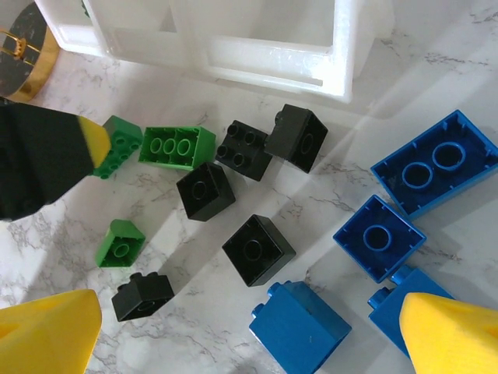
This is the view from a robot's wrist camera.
Operator: After a quarter turn to the left, which edge would the green lego at (123, 241) be closer to, the bottom or top?
Robot: Bottom.
Operator: If horizontal pixel positions are counted from the image's left edge, is the green lego at (123, 241)'s value larger or smaller than the gripper's?
Robot: Smaller.
Operator: Which of the green lego at (123, 241) or the blue lego at (296, 326) has the larger y coordinate if y increases downward in the image?
Robot: The blue lego.
